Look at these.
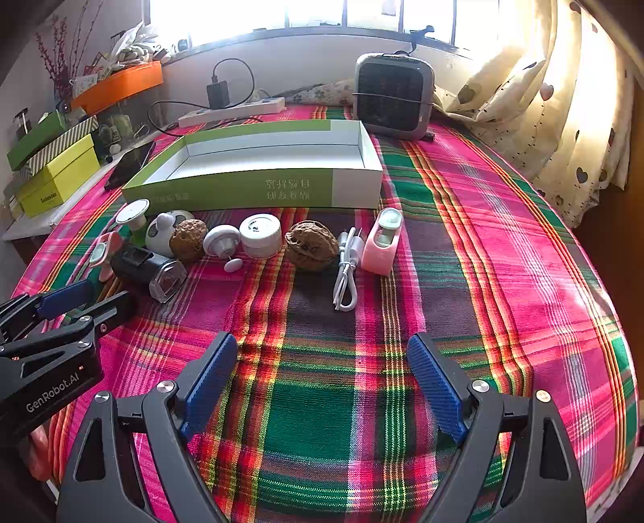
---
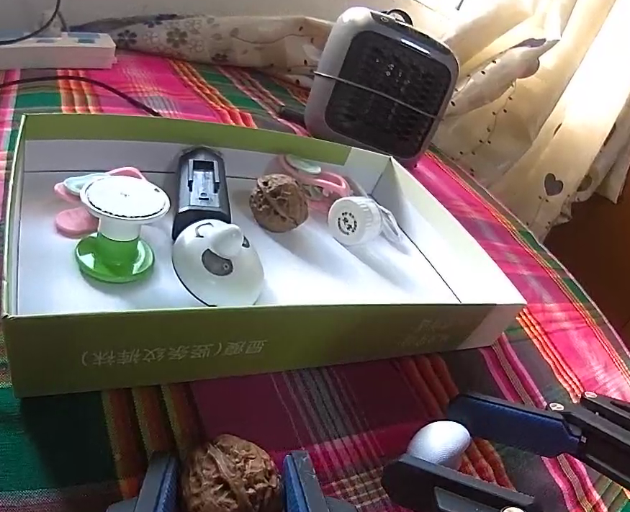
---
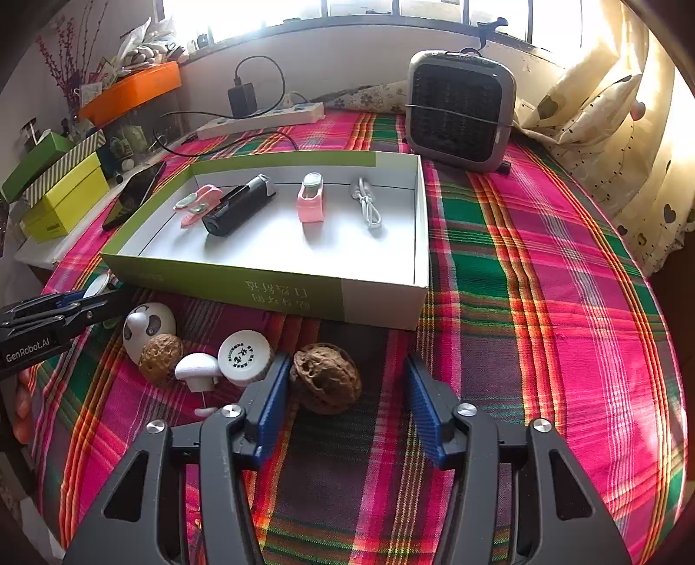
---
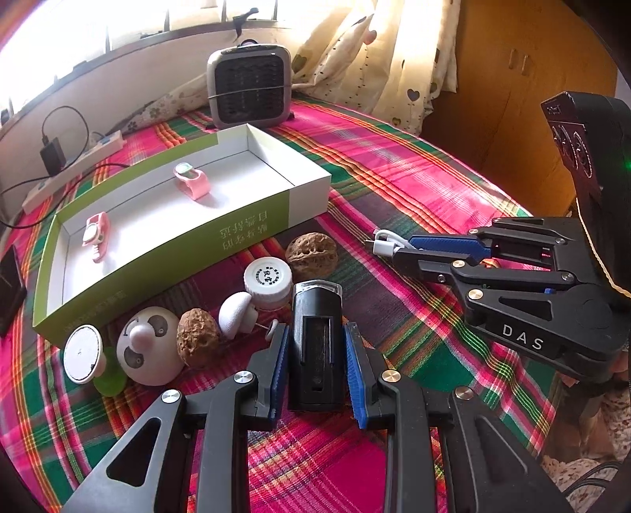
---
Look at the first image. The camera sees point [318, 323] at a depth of 5.0 inches.
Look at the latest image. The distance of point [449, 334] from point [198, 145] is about 11.0 inches.
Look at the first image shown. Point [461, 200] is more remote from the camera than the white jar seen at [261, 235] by 2.5 inches.
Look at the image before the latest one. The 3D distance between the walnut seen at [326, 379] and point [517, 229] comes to 7.8 inches.
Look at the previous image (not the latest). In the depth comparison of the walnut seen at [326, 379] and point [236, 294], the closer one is the walnut seen at [326, 379].
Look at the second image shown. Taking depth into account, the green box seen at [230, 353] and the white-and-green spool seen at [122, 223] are 2.3 inches apart.
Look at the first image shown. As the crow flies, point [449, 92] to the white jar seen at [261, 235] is 24.7 inches.
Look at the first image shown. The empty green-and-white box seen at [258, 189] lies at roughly 7.1 inches from the camera.
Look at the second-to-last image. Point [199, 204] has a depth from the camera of 8.2 inches.
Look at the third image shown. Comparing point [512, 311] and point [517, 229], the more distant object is point [517, 229].
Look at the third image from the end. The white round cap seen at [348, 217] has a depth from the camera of 9.8 inches.
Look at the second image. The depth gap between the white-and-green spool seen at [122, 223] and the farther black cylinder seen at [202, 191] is 2.3 inches.
